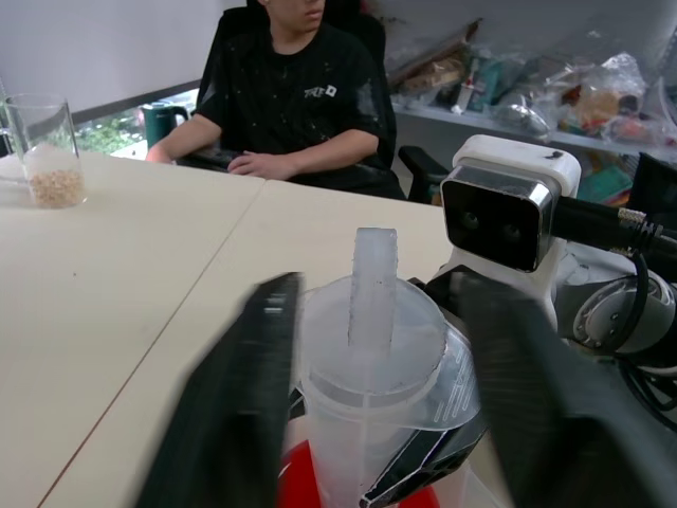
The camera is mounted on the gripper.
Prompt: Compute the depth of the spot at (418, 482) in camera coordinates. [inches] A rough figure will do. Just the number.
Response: 4

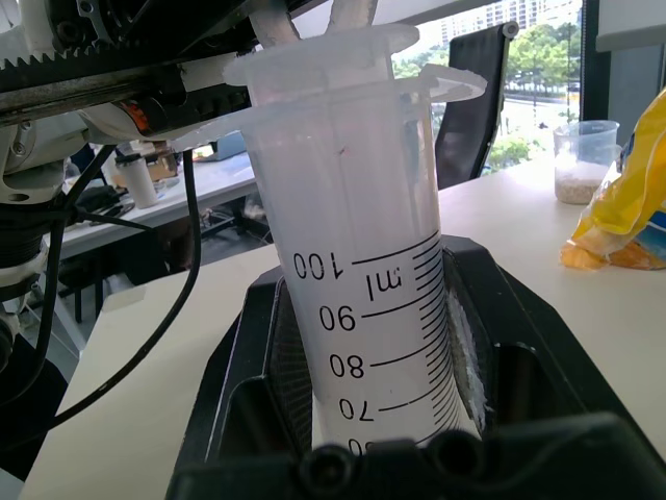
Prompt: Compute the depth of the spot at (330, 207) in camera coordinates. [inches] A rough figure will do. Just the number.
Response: 3

